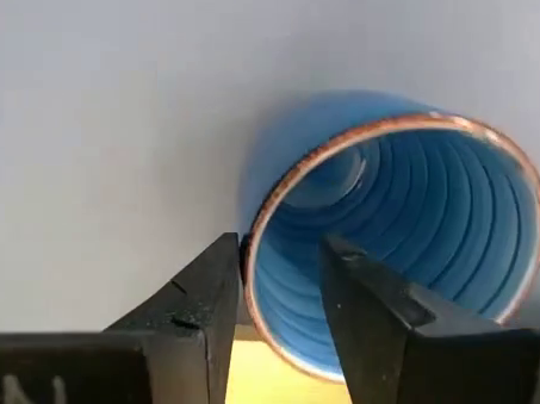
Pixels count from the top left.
### I need to center on the blue mug seen at (380, 171). Shift left or right?
Right.

### fingertips to the blue mug seen at (380, 171), forward component along the tool axis only in centimetres?
7.2 centimeters.

